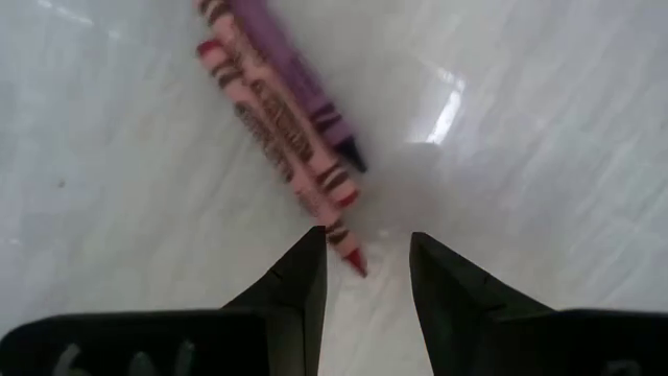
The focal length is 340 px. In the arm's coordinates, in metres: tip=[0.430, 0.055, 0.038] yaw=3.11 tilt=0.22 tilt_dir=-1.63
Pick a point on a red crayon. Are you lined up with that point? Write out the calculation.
Red crayon: at (332, 214)
Spot straight below the gripper: (364, 236)
Gap right in the picture ≈ -0.011 m
Gap up in the picture ≈ 0.010 m
Picture right, in the arm's axes = (cos(yaw), sin(yaw)) = (cos(3.11), sin(3.11)) = (-1.000, 0.032)
Picture up, in the arm's axes = (-sin(yaw), cos(yaw)) = (-0.032, -1.000)
Move = gap right × picture right + gap up × picture up = -0.011 × (-1.000, 0.032) + 0.010 × (-0.032, -1.000) = (0.011, -0.010) m
Goal = tip + move = (0.430, 0.055) + (0.011, -0.010) = (0.441, 0.045) m
Length of the move = √(0.011² + (-0.010)²) = 0.015 m
Lined up (within 0.02 m)? 0.015 < 0.02, so yes
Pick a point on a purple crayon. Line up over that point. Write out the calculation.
Purple crayon: at (292, 78)
Spot straight below the gripper: (364, 236)
Gap right in the picture ≈ -0.024 m
Gap up in the picture ≈ 0.052 m
Picture right, in the arm's axes = (cos(yaw), sin(yaw)) = (cos(3.11), sin(3.11)) = (-1.000, 0.032)
Picture up, in the arm's axes = (-sin(yaw), cos(yaw)) = (-0.032, -1.000)
Move = gap right × picture right + gap up × picture up = -0.024 × (-1.000, 0.032) + 0.052 × (-0.032, -1.000) = (0.022, -0.053) m
Goal = tip + move = (0.430, 0.055) + (0.022, -0.053) = (0.452, 0.002) m
Length of the move = √(0.022² + (-0.053)²) = 0.057 m
Already lined up (within 0.02 m)? 0.057 ≥ 0.02, so no
